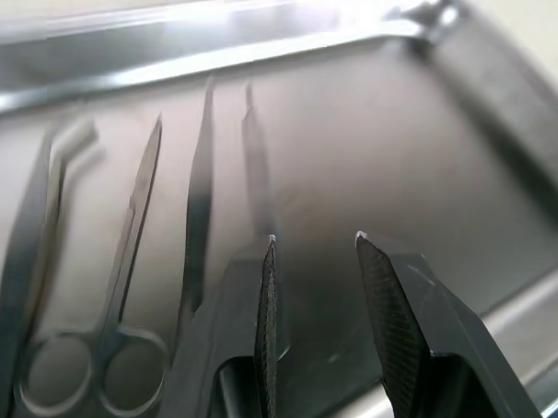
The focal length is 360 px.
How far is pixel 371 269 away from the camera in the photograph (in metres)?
0.088

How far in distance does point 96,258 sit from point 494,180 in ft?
0.606

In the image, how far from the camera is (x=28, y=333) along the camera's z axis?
0.105m

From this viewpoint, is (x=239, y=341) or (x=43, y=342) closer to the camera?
(x=239, y=341)

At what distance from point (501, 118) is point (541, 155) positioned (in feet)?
0.097

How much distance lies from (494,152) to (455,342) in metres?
0.167

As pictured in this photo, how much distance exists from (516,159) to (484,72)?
0.061 meters

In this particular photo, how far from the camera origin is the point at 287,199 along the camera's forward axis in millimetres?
151

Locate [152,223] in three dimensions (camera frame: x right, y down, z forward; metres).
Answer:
(-0.046, 0.005, 0.133)

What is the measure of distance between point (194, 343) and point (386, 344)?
0.041m

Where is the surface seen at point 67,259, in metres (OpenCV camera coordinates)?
(-0.069, 0.016, 0.119)

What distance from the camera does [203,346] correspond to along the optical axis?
61 millimetres

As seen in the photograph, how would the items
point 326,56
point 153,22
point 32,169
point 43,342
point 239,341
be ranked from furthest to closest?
point 326,56 > point 153,22 > point 32,169 > point 43,342 > point 239,341

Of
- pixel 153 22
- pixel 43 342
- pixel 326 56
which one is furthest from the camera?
pixel 326 56

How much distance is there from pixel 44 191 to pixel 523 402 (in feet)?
0.484

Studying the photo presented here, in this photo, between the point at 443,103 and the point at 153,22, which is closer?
the point at 153,22

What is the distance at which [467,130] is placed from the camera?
19.7cm

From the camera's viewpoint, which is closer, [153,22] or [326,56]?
[153,22]

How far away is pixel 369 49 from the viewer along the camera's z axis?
0.694ft

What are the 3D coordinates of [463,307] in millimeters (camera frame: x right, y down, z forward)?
(34, 18, 66)

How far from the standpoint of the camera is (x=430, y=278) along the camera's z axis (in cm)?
7.2

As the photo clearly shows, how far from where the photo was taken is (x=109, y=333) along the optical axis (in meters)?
0.109

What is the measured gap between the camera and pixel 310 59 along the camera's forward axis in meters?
0.195
